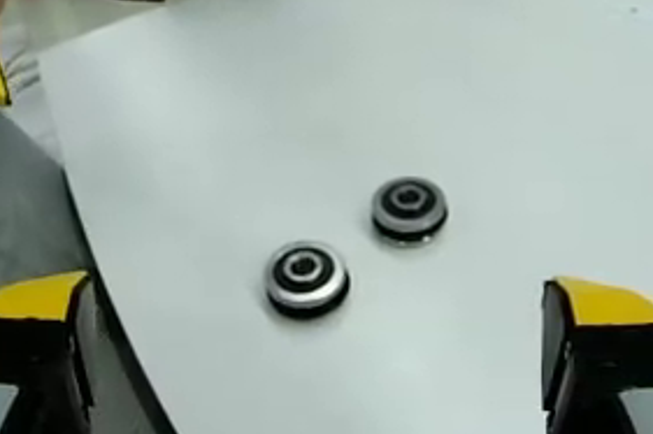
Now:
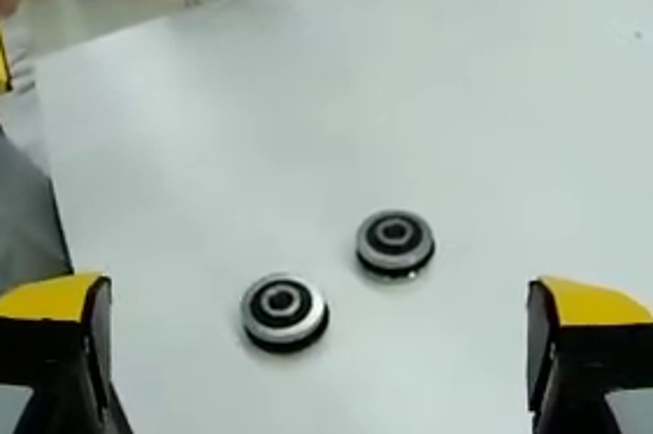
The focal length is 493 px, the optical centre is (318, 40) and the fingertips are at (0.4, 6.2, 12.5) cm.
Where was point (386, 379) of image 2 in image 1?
[407, 341]
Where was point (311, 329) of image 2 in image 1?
[333, 295]
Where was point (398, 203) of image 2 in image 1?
[411, 170]
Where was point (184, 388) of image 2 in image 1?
[210, 359]
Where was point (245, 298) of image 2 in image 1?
[267, 265]
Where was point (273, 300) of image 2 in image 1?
[295, 266]
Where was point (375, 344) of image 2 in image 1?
[393, 309]
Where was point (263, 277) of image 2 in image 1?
[285, 244]
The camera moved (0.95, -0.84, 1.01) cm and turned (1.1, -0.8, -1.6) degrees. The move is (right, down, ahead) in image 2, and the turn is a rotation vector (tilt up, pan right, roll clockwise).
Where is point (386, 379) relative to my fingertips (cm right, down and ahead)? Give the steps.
In image 1: (407, 341)
Lens distortion: too large to triangulate
Depth ≈ 18.7 cm
Right of the camera ≈ 3.1 cm
Down from the camera ≈ 15.7 cm
From the fingertips = (right, down, depth) - fingertips = (3.1, 15.7, 18.7) - (0.4, 6.2, 12.5) = (2.7, 9.5, 6.2) cm
If I closed now, would that point be between the fingertips? no
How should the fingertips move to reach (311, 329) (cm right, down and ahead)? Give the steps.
In image 1: (333, 295)
Lens distortion: too large to triangulate
Depth ≈ 20.2 cm
Right of the camera ≈ -0.3 cm
Down from the camera ≈ 13.5 cm
From the fingertips = (right, down, depth) - fingertips = (-0.3, 13.5, 20.2) - (0.4, 6.2, 12.5) = (-0.7, 7.3, 7.7) cm
If I closed now, would that point be between the fingertips? no
